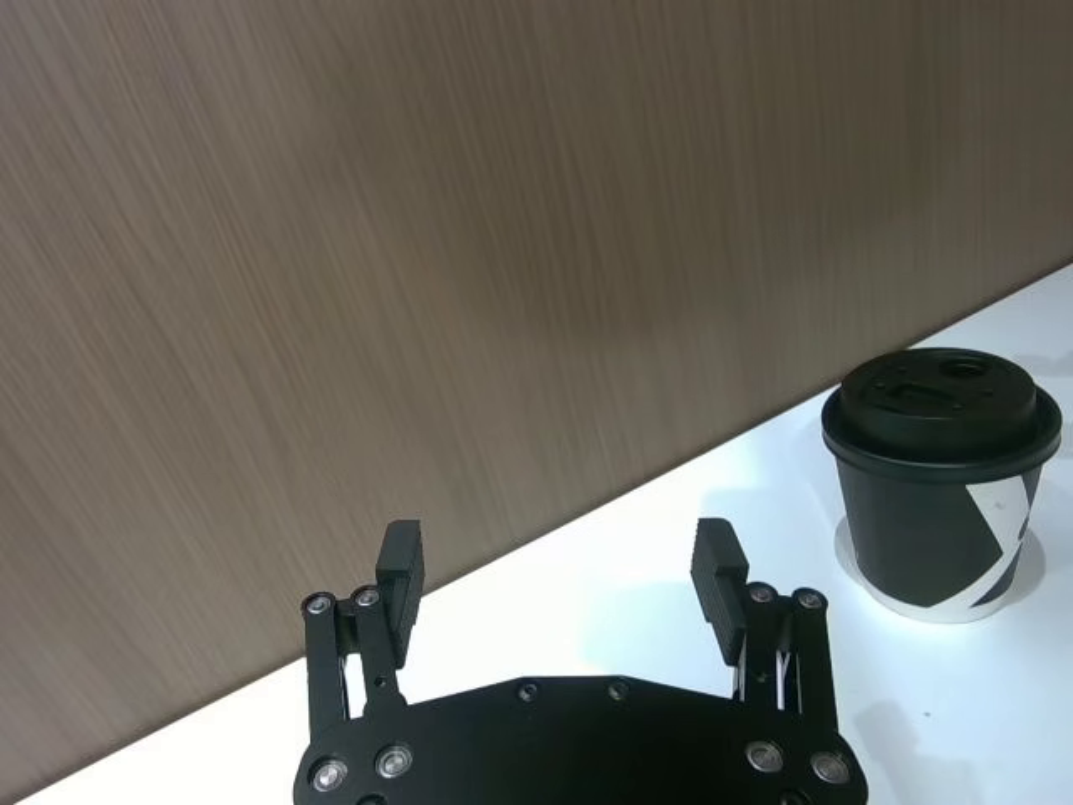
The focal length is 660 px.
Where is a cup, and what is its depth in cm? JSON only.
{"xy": [941, 436], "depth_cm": 25.6}
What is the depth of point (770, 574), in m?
0.36
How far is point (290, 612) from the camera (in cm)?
39.1
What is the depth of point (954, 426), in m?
0.25
